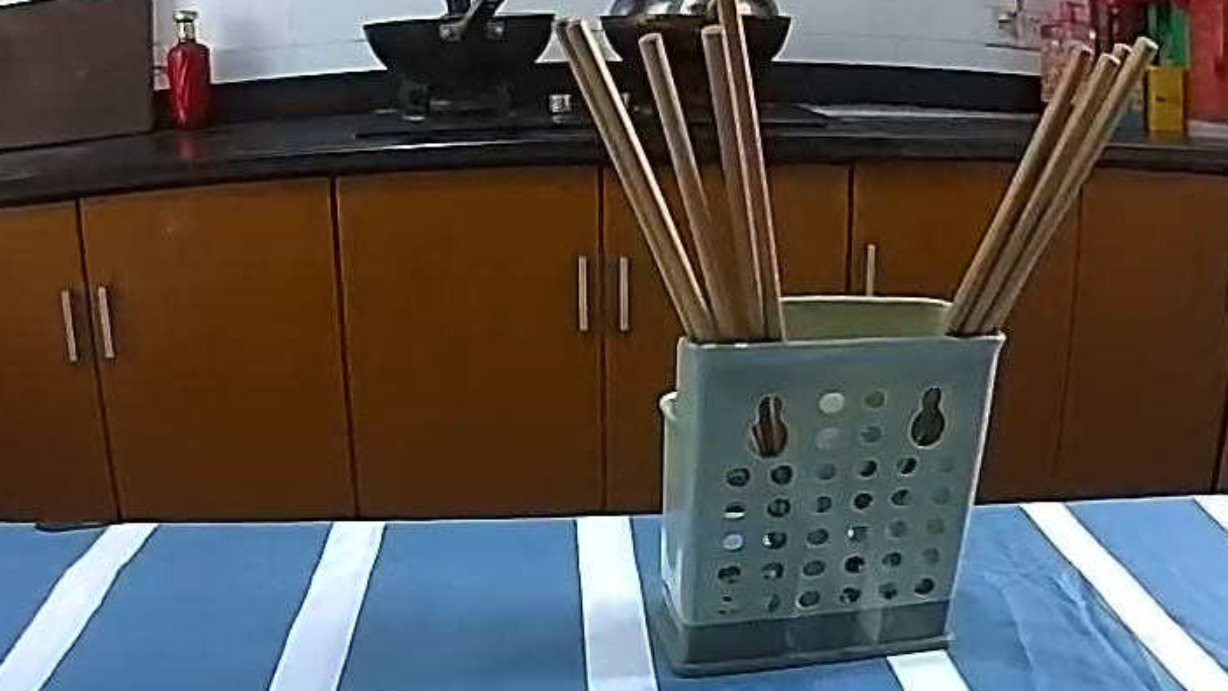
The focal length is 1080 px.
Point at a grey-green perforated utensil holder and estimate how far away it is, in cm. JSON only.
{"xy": [821, 466], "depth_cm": 41.1}
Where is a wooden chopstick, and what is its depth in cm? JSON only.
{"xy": [586, 48], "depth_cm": 34.8}
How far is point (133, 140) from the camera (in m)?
1.787
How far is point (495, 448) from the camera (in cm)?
163.5
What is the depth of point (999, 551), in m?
0.526
